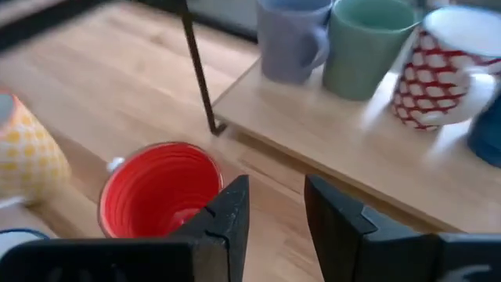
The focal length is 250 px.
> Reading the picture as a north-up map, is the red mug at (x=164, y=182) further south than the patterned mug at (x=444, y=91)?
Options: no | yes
yes
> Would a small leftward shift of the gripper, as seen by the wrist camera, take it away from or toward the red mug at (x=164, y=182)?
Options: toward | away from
toward
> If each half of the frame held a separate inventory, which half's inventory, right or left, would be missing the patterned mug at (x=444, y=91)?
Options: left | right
left
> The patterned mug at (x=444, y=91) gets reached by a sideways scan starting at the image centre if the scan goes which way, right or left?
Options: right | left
right
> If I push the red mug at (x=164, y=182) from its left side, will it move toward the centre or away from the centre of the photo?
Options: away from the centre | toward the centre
toward the centre
